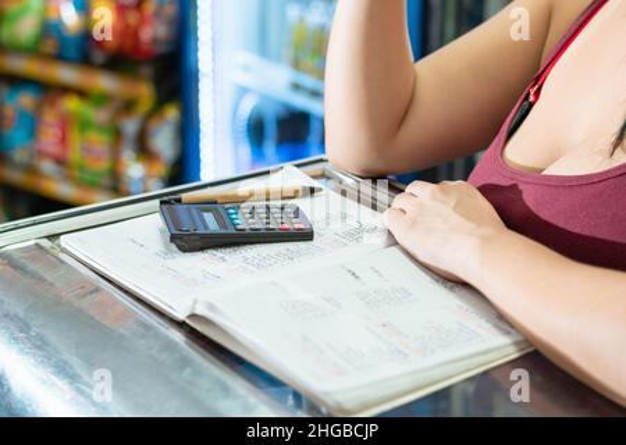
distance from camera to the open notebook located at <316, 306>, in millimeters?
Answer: 1143 mm
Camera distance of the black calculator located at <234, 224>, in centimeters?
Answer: 128.8 cm
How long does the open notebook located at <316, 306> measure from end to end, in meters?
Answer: 0.372 m
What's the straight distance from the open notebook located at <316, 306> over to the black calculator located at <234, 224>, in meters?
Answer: 0.174 m
